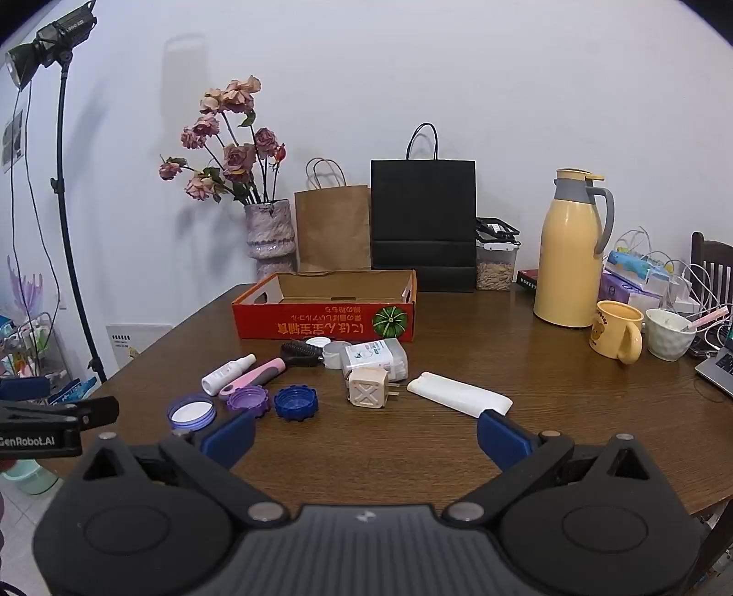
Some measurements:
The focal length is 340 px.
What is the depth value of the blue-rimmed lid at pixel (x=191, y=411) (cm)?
39.6 cm, roughly.
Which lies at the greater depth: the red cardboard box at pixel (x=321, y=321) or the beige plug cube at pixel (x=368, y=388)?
The red cardboard box is more distant.
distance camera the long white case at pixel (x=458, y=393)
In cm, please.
Looks like 39.7 cm.
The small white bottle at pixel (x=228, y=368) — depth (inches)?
17.9 in from the camera.
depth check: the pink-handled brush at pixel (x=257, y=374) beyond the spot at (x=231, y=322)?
no
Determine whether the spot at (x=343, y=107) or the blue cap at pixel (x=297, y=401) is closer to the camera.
The nearer one is the blue cap at pixel (x=297, y=401).
